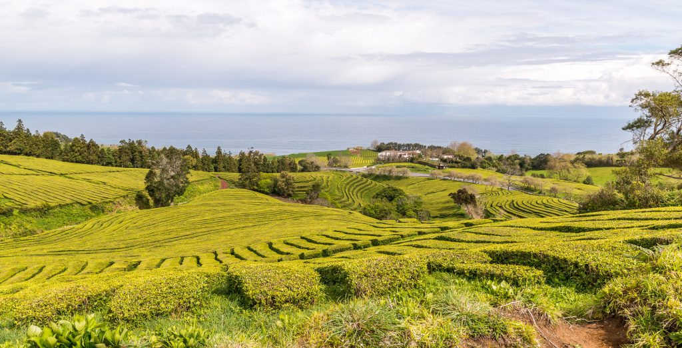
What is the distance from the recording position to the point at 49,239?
115 feet

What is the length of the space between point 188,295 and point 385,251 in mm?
8416

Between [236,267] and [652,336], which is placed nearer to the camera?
[652,336]

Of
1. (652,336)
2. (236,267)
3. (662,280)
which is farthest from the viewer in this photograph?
(236,267)

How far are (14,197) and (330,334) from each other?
224 feet

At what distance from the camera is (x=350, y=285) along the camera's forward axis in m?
7.10

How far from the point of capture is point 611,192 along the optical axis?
24844 millimetres

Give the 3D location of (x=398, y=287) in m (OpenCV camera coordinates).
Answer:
(1.25, 2.47, 7.10)

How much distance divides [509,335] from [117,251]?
98.2 ft

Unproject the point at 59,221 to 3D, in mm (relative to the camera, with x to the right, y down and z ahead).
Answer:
(-43980, 7443, 50969)

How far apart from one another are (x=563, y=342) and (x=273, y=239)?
20.6 meters

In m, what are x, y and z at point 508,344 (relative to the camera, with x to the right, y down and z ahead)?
(2.48, 2.52, 4.83)

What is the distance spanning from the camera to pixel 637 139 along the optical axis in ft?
91.5

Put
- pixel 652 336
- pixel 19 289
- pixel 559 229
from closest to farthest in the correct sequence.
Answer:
pixel 652 336 < pixel 19 289 < pixel 559 229

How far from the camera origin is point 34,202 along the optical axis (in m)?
50.7

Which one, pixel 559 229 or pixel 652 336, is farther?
pixel 559 229

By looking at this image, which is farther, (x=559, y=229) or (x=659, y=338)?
(x=559, y=229)

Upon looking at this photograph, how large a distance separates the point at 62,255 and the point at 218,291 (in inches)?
1038

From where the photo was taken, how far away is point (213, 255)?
20.7 meters

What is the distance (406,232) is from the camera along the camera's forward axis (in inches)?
815

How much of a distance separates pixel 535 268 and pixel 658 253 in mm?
2319

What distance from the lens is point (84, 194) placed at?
60094 millimetres

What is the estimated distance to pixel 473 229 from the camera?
57.4 feet
